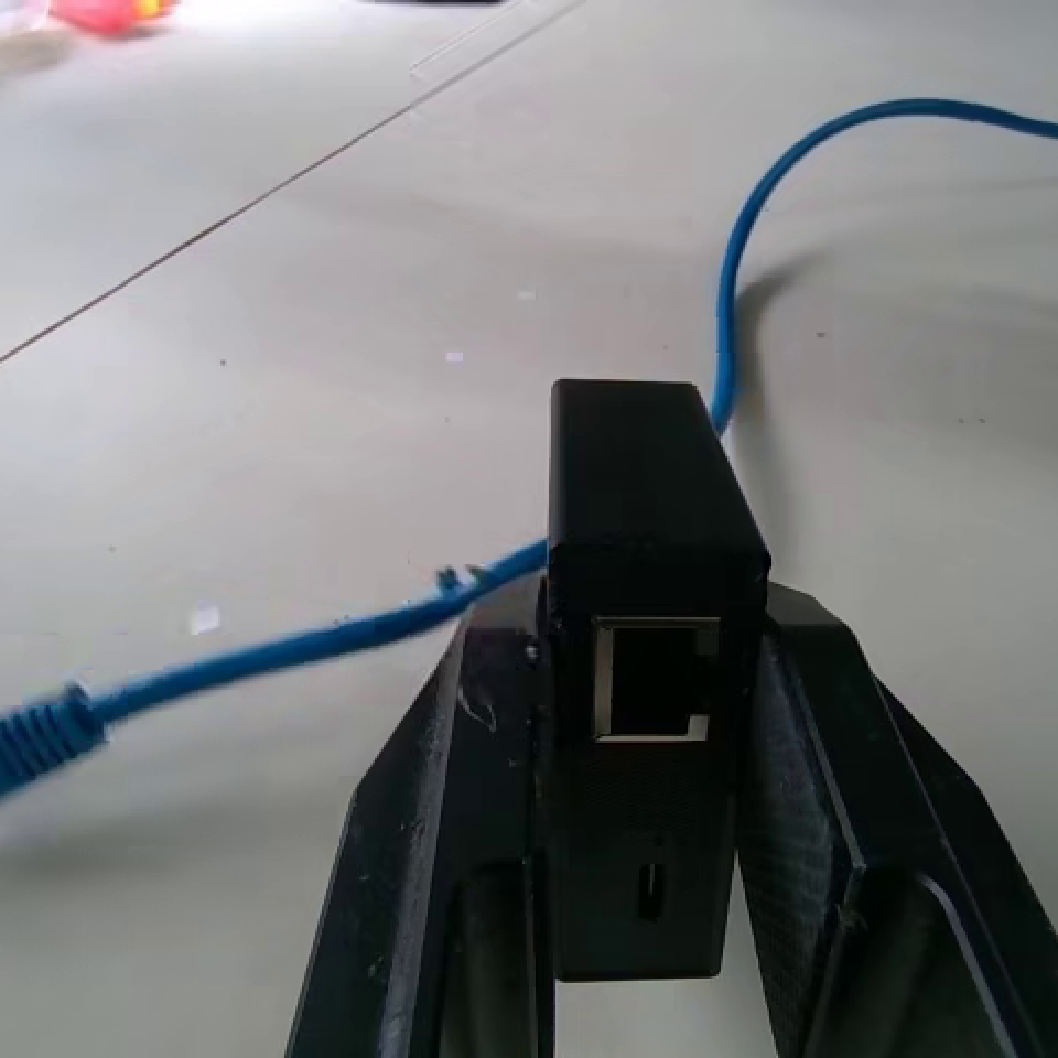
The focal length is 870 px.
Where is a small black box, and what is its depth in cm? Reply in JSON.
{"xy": [655, 571], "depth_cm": 7.7}
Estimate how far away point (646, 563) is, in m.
0.077
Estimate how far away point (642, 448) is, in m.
0.096
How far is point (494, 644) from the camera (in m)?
0.077
